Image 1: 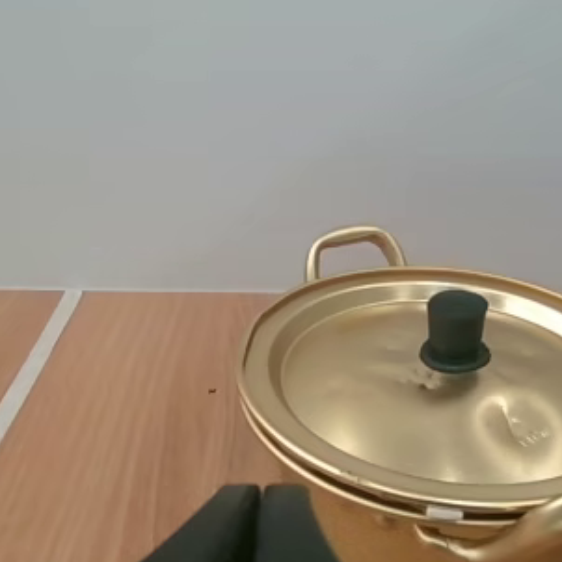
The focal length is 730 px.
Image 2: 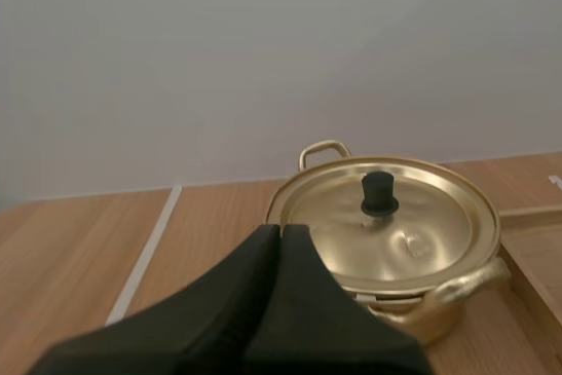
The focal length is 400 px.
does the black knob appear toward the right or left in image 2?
right
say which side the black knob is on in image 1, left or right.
right
